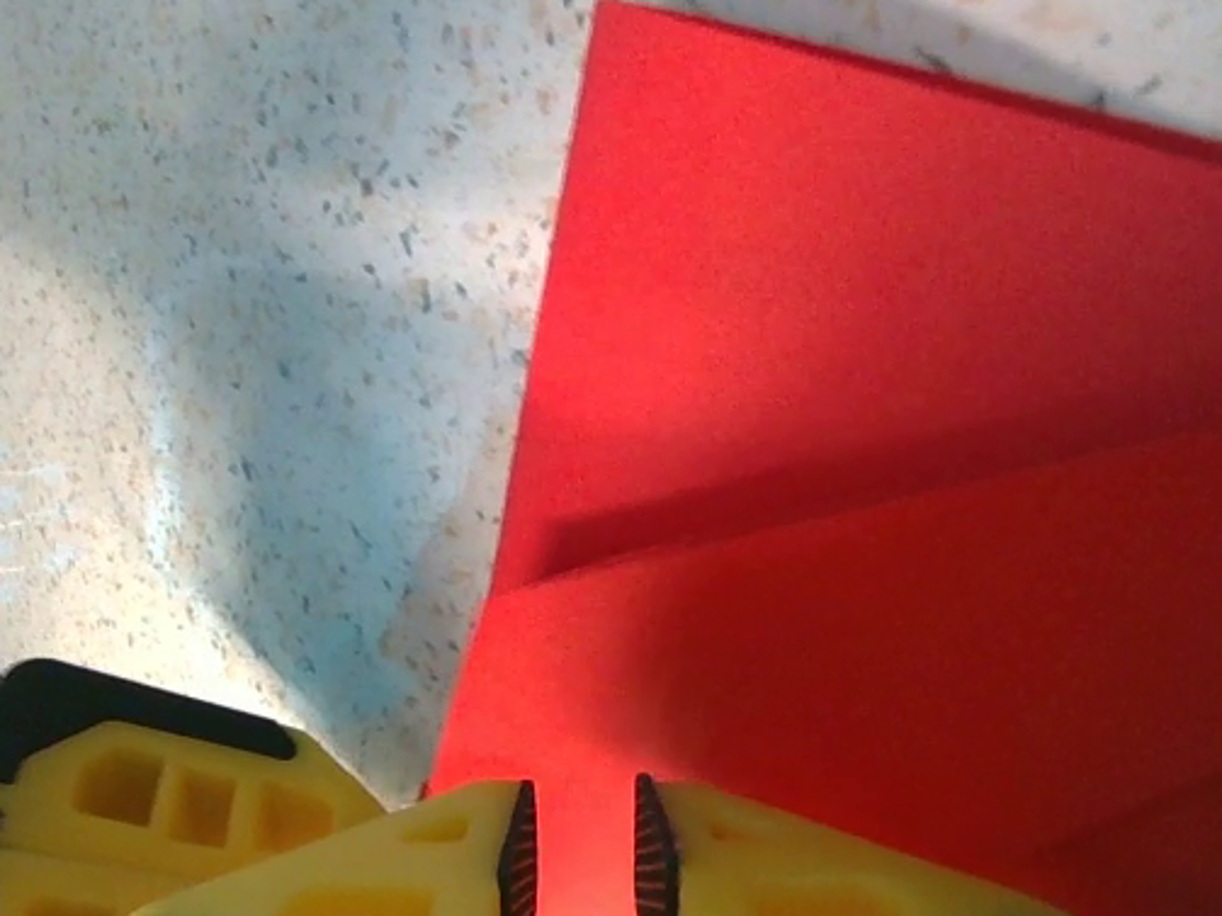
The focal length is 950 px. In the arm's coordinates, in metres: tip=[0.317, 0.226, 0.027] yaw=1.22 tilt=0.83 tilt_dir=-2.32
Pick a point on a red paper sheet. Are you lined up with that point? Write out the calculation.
Red paper sheet: pixel (851, 283)
Where the gripper would land if lowered straight down: (686, 773)
Offset right in the image ≈ 0.019 m
Offset up in the image ≈ 0.052 m
Image right, in the arm's axes = (cos(yaw), sin(yaw)) = (cos(1.22), sin(1.22)) = (0.344, 0.939)
Image up, in the arm's axes = (-sin(yaw), cos(yaw)) = (-0.939, 0.344)
Move = offset right · image right + offset up · image up = 0.019 · (0.344, 0.939) + 0.052 · (-0.939, 0.344) = (-0.042, 0.036) m
Target = tip + move = (0.317, 0.226) + (-0.042, 0.036) = (0.275, 0.262) m
Distance to move = √((-0.042)² + 0.036²) = 0.055 m
Lined up (within 0.02 m)? 0.055 ≥ 0.02, so no
